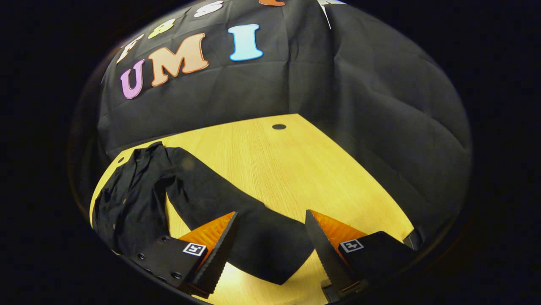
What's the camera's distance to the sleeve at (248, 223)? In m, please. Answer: ~0.201 m.
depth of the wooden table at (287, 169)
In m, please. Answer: ~0.302 m.
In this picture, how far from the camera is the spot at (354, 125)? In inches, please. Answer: ~25.5 in.
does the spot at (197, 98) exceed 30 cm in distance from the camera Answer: Yes.
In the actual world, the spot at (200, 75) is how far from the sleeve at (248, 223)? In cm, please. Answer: ~75.3 cm.
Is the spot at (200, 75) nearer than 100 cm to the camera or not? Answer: Yes.
